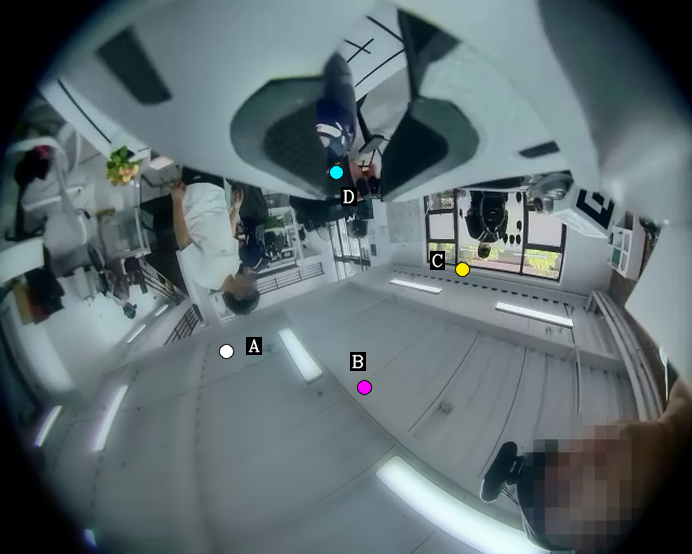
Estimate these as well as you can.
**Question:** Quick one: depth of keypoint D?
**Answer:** ~1.10 metres.

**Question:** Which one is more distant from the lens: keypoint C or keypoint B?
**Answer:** Keypoint C.

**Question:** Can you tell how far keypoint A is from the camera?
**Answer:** ~2.40 metres.

